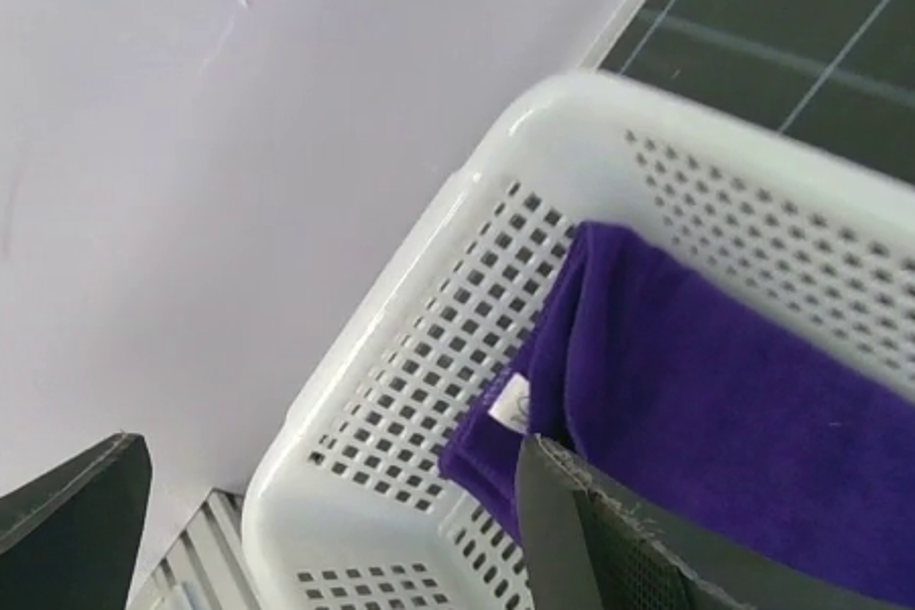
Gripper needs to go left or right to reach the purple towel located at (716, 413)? right
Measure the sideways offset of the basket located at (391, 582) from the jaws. right: 0.026 m
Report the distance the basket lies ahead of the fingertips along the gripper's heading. 0.086 m
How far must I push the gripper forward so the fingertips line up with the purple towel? 0.109 m
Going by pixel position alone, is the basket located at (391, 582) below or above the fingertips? below
